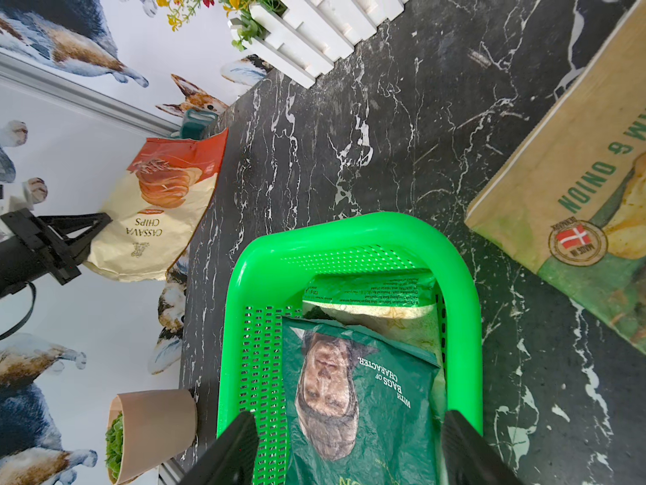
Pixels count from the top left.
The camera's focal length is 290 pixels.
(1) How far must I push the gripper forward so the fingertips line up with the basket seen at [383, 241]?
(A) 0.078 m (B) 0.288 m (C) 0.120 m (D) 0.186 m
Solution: (C) 0.120 m
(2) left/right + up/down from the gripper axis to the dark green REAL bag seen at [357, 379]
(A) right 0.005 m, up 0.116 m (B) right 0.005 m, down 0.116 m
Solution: (B) right 0.005 m, down 0.116 m
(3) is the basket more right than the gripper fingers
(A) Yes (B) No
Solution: (A) Yes
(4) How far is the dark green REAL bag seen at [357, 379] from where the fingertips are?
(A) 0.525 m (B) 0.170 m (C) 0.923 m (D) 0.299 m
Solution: (B) 0.170 m
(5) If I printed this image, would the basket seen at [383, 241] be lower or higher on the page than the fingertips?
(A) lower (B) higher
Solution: (B) higher
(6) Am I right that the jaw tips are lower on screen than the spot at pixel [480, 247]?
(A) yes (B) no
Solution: (A) yes
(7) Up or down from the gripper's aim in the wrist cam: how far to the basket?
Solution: Up 0.010 m
